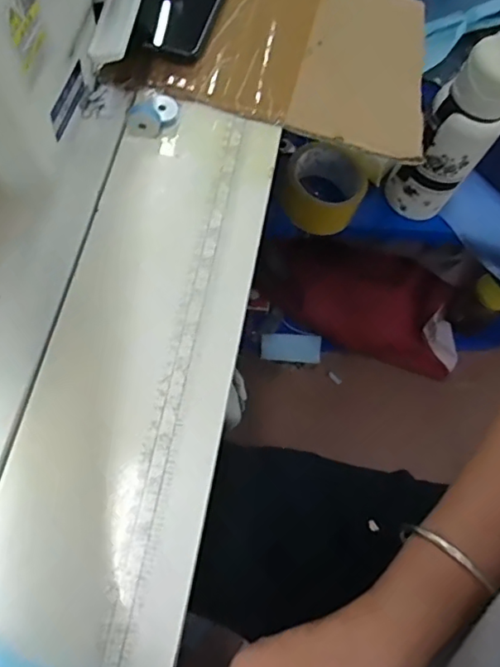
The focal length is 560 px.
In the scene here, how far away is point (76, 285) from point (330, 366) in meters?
0.836

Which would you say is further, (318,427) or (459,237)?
(318,427)

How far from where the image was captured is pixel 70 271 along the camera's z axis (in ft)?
1.261

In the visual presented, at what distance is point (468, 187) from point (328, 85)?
275 mm

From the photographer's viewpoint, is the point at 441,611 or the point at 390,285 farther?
the point at 390,285

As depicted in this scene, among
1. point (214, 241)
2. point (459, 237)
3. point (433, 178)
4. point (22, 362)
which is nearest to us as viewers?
point (22, 362)

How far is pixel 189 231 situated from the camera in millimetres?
408

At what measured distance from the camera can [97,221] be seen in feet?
1.331

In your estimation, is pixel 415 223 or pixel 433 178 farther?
pixel 415 223

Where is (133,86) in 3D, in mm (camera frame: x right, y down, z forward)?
(-96, -205, 450)

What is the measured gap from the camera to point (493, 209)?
2.400 feet

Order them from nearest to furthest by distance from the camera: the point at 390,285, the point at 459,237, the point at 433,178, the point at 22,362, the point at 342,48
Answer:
1. the point at 22,362
2. the point at 342,48
3. the point at 433,178
4. the point at 459,237
5. the point at 390,285

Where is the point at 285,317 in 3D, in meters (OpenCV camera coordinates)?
(0.072, -0.035, 1.151)

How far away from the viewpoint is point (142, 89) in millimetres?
445

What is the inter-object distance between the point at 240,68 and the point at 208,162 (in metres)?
0.097

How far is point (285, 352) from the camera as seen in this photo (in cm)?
116.8

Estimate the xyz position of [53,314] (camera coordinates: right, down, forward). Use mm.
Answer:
(-131, -14, 370)

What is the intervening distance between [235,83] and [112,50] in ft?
0.386

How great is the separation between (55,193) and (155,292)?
10.9 centimetres

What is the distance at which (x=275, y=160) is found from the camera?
435mm

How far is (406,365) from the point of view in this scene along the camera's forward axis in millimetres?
1167

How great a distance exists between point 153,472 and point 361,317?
83.8 centimetres

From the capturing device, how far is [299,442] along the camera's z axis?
1.180 metres
